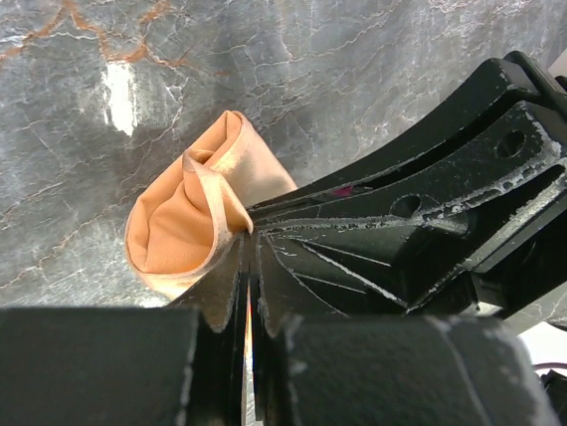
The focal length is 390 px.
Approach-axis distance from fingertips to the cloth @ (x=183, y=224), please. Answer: Approx. 0.8 cm.
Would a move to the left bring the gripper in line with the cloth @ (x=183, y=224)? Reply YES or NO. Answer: YES
